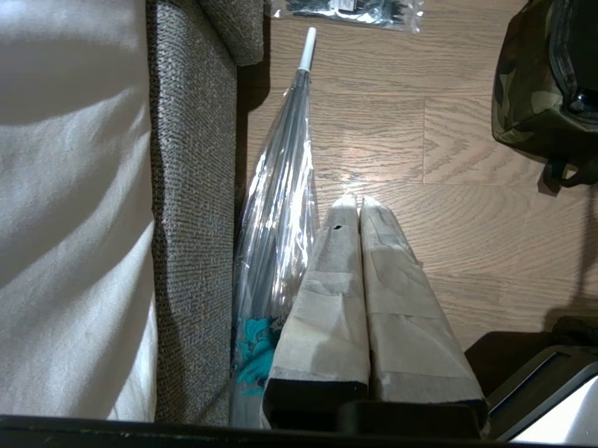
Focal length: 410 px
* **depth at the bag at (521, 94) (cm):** 49.6
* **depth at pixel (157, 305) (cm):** 28.7
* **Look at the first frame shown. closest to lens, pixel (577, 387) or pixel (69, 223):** pixel (69, 223)
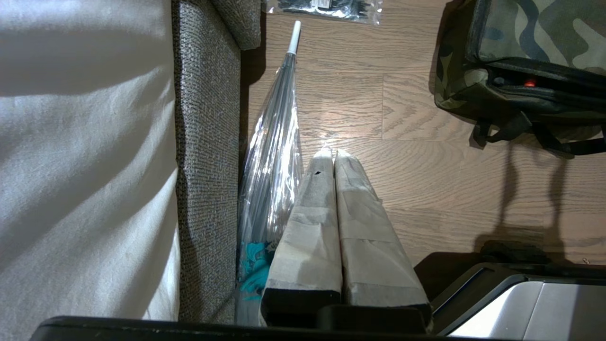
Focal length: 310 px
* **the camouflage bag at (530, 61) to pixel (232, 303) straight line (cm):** 55.3
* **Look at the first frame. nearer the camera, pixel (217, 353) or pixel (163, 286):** pixel (163, 286)
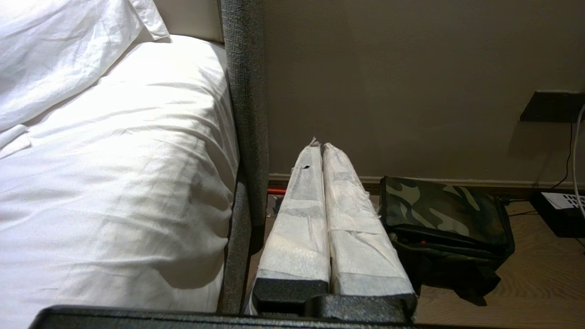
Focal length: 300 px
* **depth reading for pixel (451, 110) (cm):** 83.6
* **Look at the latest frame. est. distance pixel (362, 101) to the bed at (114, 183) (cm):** 69.0
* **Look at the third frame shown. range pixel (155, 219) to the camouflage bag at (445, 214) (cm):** 72.0
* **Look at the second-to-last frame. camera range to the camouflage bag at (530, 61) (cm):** 42.3
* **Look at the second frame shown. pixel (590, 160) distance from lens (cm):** 58.0
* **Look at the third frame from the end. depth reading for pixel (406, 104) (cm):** 59.4
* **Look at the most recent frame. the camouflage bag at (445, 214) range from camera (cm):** 76.2
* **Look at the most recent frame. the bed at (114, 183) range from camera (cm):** 27.5
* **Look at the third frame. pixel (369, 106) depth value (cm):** 83.7
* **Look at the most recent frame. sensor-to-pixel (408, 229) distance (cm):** 74.0
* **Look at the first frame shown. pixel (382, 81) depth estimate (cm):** 59.9
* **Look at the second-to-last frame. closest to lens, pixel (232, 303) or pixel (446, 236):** pixel (232, 303)
